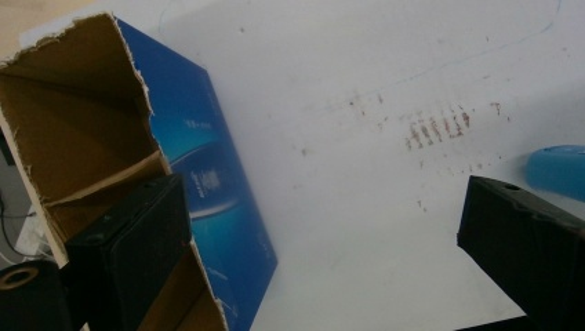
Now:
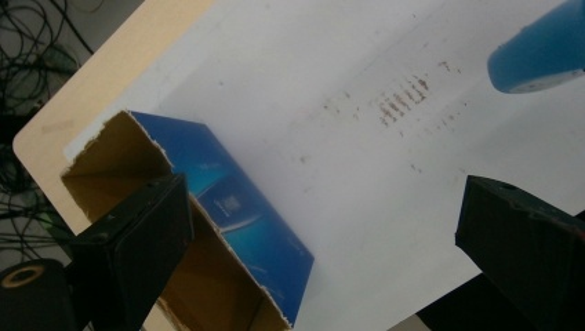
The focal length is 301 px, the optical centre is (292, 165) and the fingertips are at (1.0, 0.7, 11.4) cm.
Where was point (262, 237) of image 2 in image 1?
[231, 228]
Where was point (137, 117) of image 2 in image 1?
[124, 31]
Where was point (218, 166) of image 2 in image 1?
[207, 128]
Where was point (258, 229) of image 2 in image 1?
[230, 218]
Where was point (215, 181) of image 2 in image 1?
[199, 147]
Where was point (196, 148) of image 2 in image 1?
[188, 97]
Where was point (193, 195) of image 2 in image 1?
[170, 160]
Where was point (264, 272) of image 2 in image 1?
[223, 279]
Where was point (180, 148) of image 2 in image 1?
[167, 91]
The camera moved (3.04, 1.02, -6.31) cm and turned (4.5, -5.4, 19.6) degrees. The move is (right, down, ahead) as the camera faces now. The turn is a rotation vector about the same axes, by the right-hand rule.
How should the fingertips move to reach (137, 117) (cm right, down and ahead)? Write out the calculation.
In image 1: (124, 31)
Lens distortion: small
Without the rotation = (124, 31) rotated by (-4.5, 5.4, -19.6) degrees = (134, 118)
Parallax in x = 134 - 137 = -3 px, too small to triangulate
Estimated depth ≈ 27.4 cm
Right of the camera ≈ -14.3 cm
Down from the camera ≈ -4.4 cm
From the fingertips = (right, down, depth) - fingertips = (-14.3, -4.4, 27.4) - (1.0, 0.7, 11.4) = (-15.3, -5.1, 16.0) cm
Is that point where the fingertips would close? no
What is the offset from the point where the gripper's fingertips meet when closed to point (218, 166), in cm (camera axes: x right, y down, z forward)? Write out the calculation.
In image 1: (207, 128)
Lens distortion: small
Without the rotation = (207, 128) rotated by (-4.5, 5.4, -19.6) degrees = (233, 177)
Parallax in x = 233 - 218 = 15 px
Pixels from centre = 233 - 292 = -59 px
Depth = (focal length * move right - pixels from centre * move ahead) / parallax = (301 * 3.04 - (-59) * (-6.31)) / 15 = (915.04 - 372.29) / 15 = 542.75 / 15 = 36.2 cm
Right of the camera ≈ -9.0 cm
Down from the camera ≈ 0.0 cm
From the fingertips = (right, down, depth) - fingertips = (-9.0, 0.0, 36.2) - (1.0, 0.7, 11.4) = (-10.0, -0.7, 24.8) cm
Is that point where the fingertips would close? no
